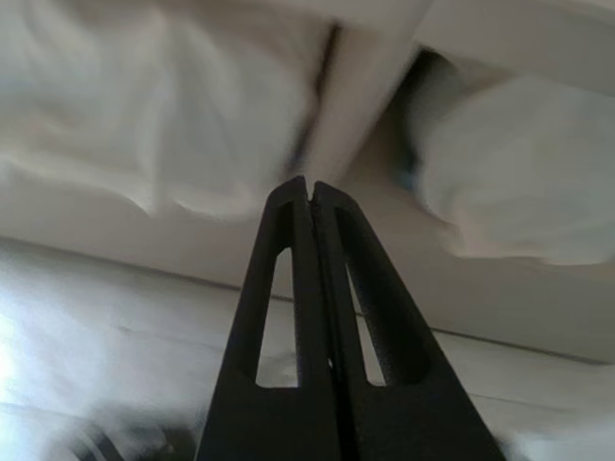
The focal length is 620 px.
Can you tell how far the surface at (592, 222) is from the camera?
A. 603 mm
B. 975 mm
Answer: B.
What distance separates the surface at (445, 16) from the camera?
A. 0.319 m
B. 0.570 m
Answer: B.
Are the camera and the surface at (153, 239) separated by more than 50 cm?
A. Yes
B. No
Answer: A.
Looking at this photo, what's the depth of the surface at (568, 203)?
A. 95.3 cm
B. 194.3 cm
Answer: A.
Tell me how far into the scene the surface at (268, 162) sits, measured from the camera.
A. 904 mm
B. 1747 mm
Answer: A.
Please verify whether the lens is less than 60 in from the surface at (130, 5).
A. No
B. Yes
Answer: B.
